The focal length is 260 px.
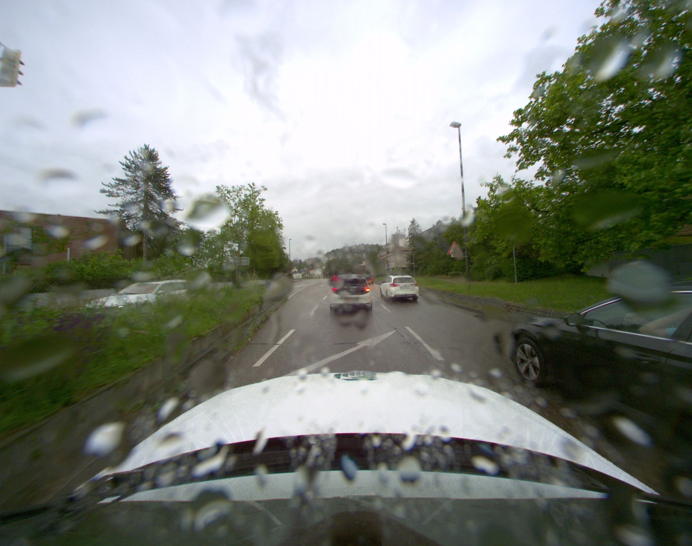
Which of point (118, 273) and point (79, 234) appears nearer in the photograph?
point (118, 273)

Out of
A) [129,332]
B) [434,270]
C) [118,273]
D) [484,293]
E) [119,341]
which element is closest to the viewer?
[119,341]

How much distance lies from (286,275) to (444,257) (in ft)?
118

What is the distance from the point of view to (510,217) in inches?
511

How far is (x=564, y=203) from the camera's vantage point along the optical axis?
9428mm

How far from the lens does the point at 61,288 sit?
396 cm

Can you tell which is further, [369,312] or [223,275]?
[223,275]

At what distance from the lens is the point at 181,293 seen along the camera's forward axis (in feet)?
24.8

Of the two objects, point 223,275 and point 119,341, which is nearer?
point 119,341

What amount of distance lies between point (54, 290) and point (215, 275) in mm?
29394

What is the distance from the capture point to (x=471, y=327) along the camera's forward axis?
23.6ft

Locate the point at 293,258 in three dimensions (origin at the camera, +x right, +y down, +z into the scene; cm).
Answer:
(-1257, -333, 6451)

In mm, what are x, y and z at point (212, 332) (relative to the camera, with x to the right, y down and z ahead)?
(-2579, 1135, 5174)

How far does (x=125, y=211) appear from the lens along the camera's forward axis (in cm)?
3288

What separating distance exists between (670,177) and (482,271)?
83.7ft

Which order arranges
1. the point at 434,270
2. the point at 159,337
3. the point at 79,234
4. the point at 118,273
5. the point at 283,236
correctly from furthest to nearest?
the point at 283,236, the point at 434,270, the point at 79,234, the point at 118,273, the point at 159,337

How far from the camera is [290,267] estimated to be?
64604 mm

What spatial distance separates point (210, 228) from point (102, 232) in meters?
15.6

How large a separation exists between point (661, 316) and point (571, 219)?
9830 millimetres

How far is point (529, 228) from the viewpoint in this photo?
14.2 metres

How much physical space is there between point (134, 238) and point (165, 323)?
41.3 m

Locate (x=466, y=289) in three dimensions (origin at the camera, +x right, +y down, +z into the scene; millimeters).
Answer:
(6284, 849, 13607)

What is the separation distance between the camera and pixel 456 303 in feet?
39.9
